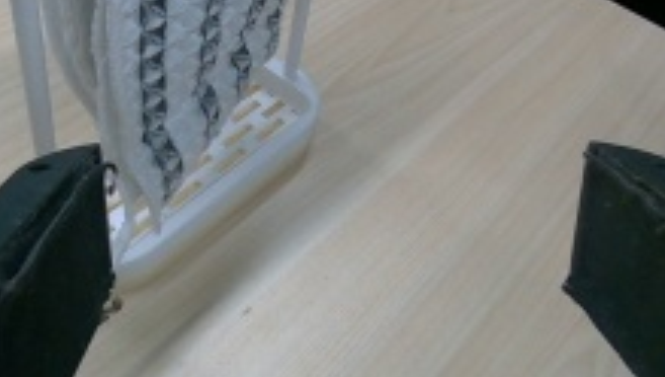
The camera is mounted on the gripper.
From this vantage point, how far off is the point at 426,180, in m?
Around 0.368 m
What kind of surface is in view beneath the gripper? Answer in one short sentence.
It is a light, wood-grained surface, like a tabletop.
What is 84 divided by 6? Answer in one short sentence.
84 divided by 6 is 14.
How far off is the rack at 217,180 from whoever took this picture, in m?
Around 0.322 m
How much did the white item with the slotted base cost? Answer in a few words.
Can't tell from the photo.
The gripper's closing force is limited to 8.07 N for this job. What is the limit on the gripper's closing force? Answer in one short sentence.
The closing force is limited to 8.07 N.
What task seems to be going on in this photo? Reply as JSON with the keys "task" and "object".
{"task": "handling a cloth on a rack, either hanging it or taking it off", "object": "patterned cloth"}
